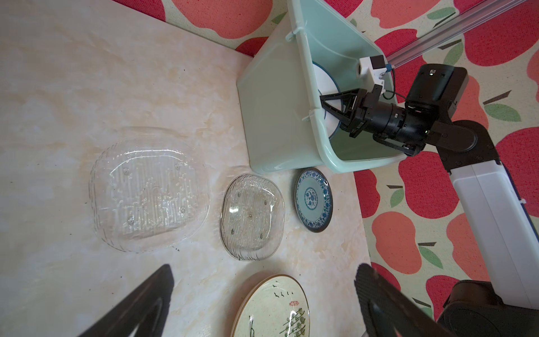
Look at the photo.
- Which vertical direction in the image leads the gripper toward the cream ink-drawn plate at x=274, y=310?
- Down
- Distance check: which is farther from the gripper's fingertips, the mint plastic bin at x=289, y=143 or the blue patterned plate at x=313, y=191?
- The blue patterned plate
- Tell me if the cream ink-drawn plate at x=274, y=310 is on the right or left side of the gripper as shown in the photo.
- Right
